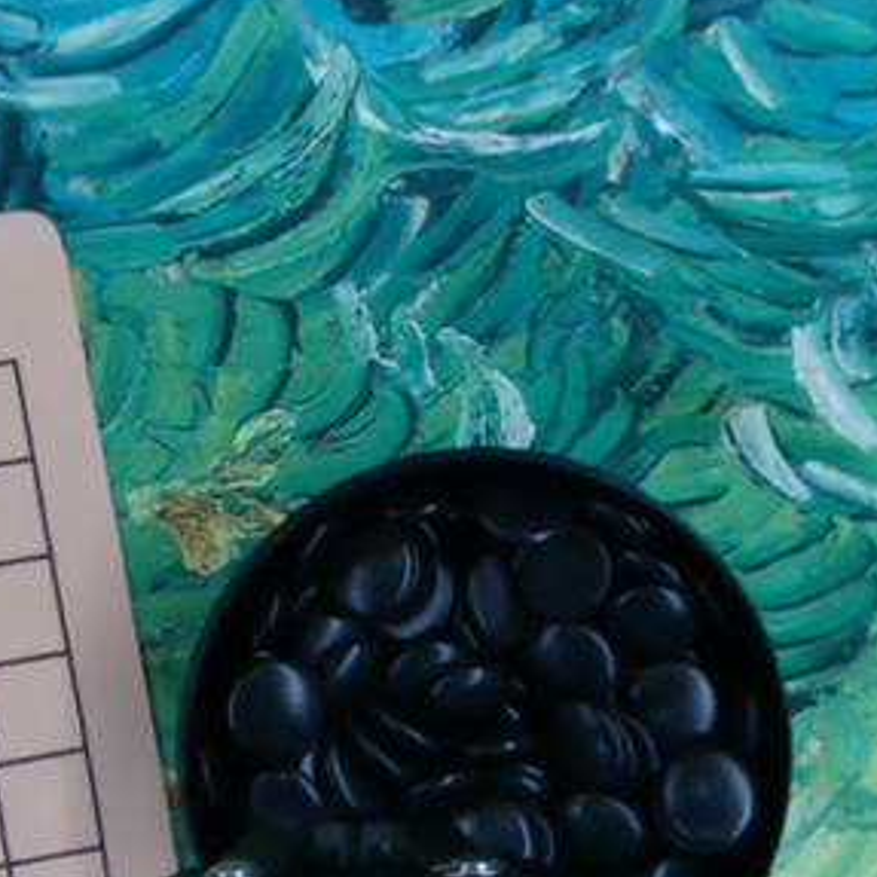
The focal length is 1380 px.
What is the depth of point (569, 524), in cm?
29.9
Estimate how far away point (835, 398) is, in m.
0.34
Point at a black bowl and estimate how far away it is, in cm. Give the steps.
Location: (484, 664)
Edges: (201, 638), (779, 692)
Apparent span = √((779 - 201)² + (692 - 638)²) = 581 px
Actual span ≈ 12.5 cm
Depth = focal length × actual span / apparent span = 1380 × 12.5 / 581 = 29.7 cm
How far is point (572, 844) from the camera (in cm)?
30.2
